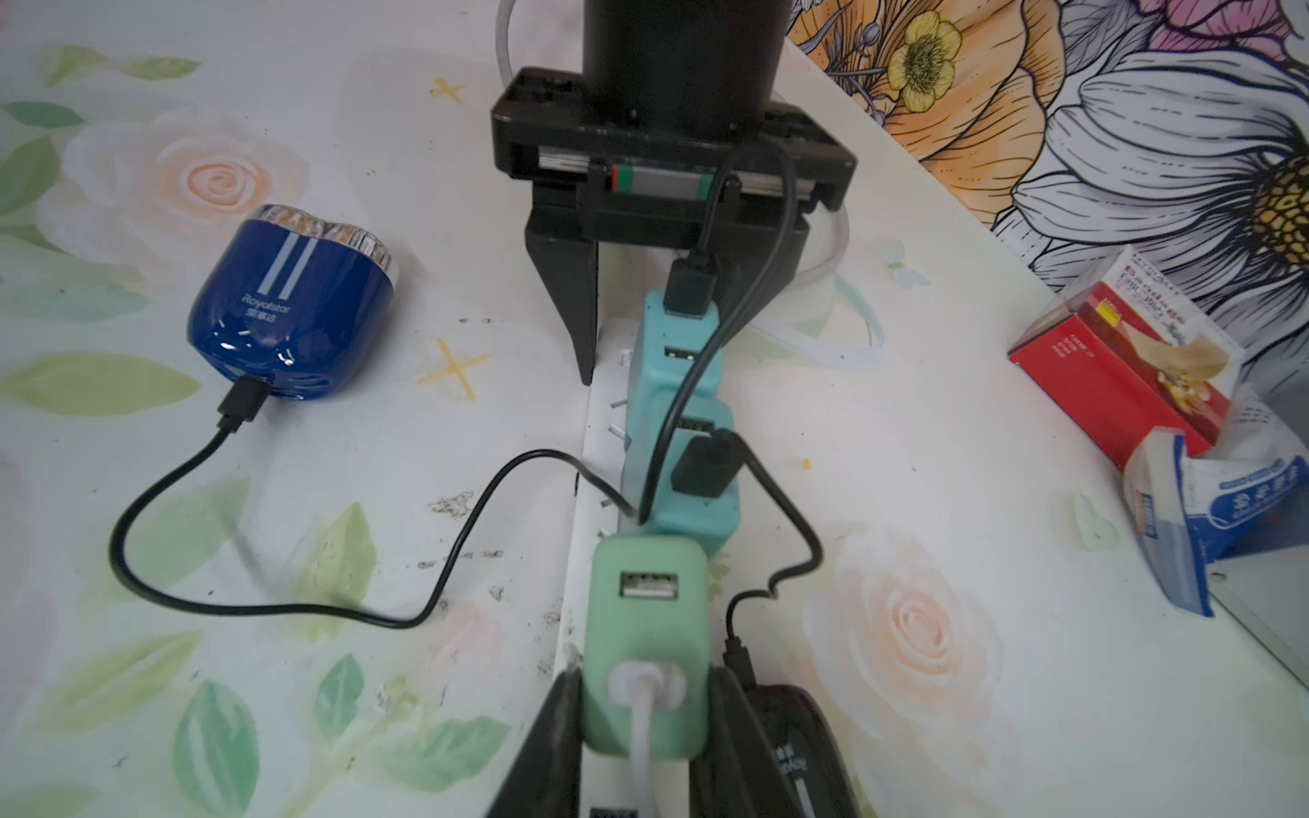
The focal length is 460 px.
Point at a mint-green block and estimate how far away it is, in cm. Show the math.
Position in the image: (634, 628)
Edges: (584, 644), (710, 648)
Size in the image = √((710 − 584)² + (648 − 644)²) = 126 px
True size ≈ 2.2 cm
Depth = focal length × true size / size in the image = 460 × 2.2 / 126 = 8.0 cm
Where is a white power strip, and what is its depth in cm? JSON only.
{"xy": [607, 774], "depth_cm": 6.8}
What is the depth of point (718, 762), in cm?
6.6
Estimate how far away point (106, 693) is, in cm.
13.4
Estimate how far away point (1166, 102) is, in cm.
31.3
